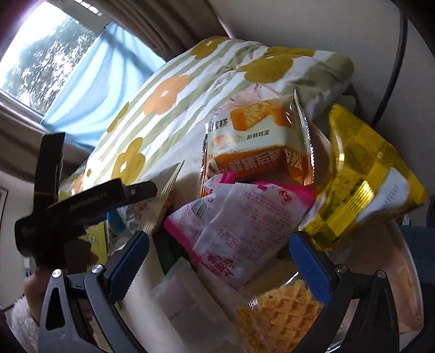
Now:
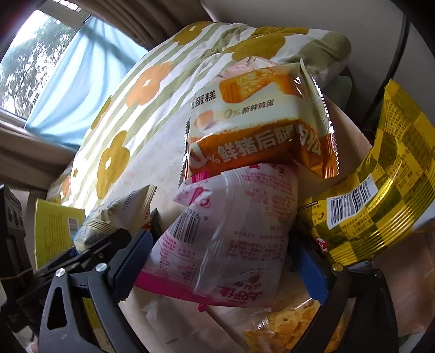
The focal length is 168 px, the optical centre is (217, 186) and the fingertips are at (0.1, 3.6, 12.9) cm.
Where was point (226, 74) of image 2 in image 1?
[237, 98]
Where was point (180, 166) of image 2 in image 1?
[198, 175]
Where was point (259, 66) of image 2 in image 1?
[263, 95]
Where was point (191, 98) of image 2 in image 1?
[207, 115]
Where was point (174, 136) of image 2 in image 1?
[192, 147]
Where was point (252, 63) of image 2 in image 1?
[258, 90]
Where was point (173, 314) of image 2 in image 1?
[179, 290]
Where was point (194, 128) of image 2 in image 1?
[211, 147]
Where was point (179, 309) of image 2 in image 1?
[185, 285]
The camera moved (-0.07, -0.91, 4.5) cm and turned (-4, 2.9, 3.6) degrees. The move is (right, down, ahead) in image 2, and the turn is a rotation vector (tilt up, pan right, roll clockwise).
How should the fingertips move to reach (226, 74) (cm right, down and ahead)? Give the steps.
Match in image 1: (237, 98)
Lens distortion: too large to triangulate
Depth ≈ 16.9 cm
Right of the camera ≈ 1.1 cm
Down from the camera ≈ -13.5 cm
Offset = (right, down, depth) - fingertips = (1.1, -13.5, 16.9) - (0.1, 3.6, 12.9) = (1.0, -17.1, 4.0) cm
Between the fingers? no
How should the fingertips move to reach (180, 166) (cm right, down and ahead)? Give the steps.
Match in image 1: (198, 175)
Lens distortion: small
With the camera's turn undone = (198, 175) rotated by (4, -2.9, -3.6) degrees = (188, 165)
Disparity in x = 188 - 180 = 8 px, too small to triangulate
Depth ≈ 16.9 cm
Right of the camera = (x - centre x) × depth / focal length = (180 - 217) × 16.9 / 168 = -3.7 cm
Down from the camera = (y - centre y) × depth / focal length = (166 - 186) × 16.9 / 168 = -2.0 cm
Offset = (right, down, depth) - fingertips = (-3.7, -2.0, 16.9) - (0.1, 3.6, 12.9) = (-3.8, -5.6, 4.0) cm
Between the fingers? no
